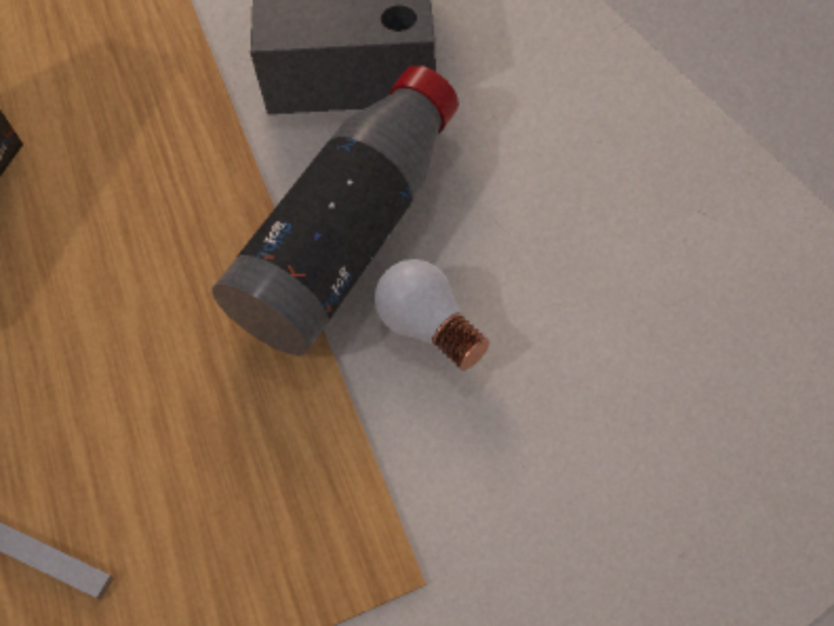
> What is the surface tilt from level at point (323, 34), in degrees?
0
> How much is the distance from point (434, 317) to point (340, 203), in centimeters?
5.9
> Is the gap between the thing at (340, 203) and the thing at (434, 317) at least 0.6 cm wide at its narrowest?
Yes.
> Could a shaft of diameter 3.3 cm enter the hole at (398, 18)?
No.
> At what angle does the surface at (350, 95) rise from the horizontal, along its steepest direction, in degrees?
90
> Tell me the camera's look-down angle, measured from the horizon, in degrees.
61
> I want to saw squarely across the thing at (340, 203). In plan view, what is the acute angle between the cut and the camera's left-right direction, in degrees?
34
